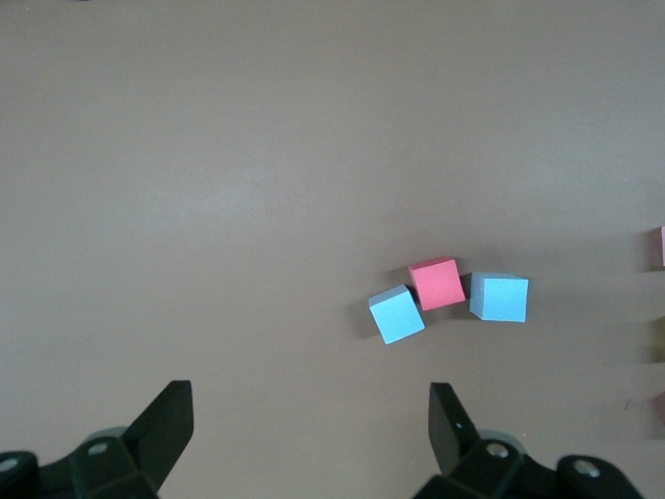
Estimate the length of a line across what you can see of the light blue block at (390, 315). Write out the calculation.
Actual size ≈ 6.0 cm
Edges: (376, 322), (415, 305)
Size in the image = sqrt((415 - 376)^2 + (322 - 305)^2) = 43 px
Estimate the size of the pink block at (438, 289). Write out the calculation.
Actual size ≈ 6.5 cm
Edges: (431, 260), (443, 305)
Size in the image = sqrt((443 - 431)^2 + (305 - 260)^2) = 47 px
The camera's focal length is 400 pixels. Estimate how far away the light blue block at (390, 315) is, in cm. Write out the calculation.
Depth = focal length * actual size / size in the image = 400 * 6.0 / 43 = 55.8 cm
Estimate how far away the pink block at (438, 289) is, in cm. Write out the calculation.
Depth = focal length * actual size / size in the image = 400 * 6.5 / 47 = 55.3 cm
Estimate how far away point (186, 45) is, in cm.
60.8
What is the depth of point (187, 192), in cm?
62.6
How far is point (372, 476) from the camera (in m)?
0.65
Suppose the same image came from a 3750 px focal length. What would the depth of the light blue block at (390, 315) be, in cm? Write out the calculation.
Depth = focal length * actual size / size in the image = 3750 * 6.0 / 43 = 523.3 cm
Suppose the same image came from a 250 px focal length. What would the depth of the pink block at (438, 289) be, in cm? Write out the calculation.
Depth = focal length * actual size / size in the image = 250 * 6.5 / 47 = 34.6 cm
